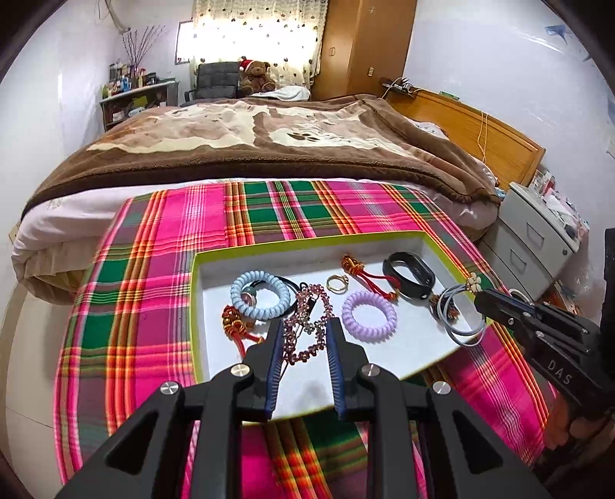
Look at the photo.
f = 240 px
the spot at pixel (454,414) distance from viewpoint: 5.2 cm.
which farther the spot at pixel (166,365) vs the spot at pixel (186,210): The spot at pixel (186,210).
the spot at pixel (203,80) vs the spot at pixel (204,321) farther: The spot at pixel (203,80).
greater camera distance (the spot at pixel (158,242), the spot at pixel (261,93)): The spot at pixel (261,93).
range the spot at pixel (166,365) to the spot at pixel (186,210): 22.0 cm.
